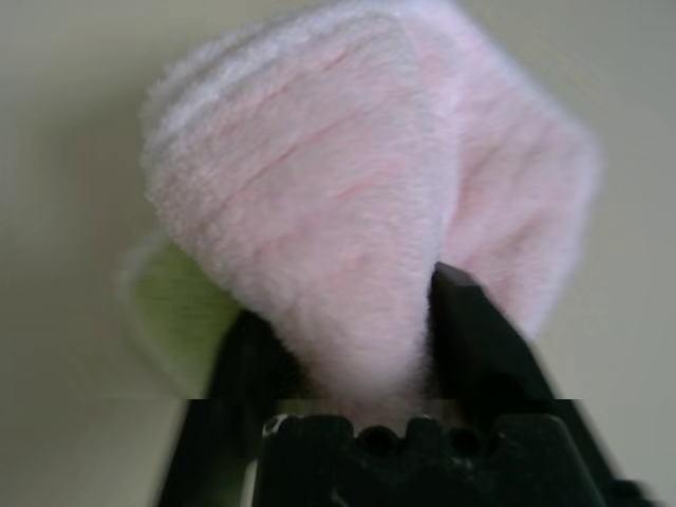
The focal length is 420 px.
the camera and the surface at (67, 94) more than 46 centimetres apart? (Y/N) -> N
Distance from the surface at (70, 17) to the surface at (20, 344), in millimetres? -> About 171 millimetres apart.
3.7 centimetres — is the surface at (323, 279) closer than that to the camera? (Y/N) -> N
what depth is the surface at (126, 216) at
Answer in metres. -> 0.175 metres, roughly.
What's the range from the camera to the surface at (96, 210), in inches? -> The camera is 6.8 inches from the surface at (96, 210).
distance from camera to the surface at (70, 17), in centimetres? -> About 21.3 centimetres.
